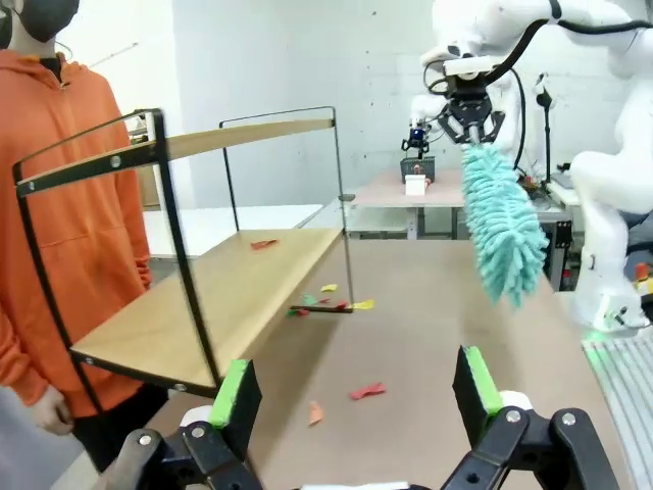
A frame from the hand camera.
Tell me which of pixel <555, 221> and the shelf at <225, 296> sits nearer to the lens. the shelf at <225, 296>
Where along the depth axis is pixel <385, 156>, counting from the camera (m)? 3.36 meters
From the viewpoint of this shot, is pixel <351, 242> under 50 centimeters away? no
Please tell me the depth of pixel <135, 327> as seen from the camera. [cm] 35 centimeters
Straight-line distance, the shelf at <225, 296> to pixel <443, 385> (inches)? 12 inches
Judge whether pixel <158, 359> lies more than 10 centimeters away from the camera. yes
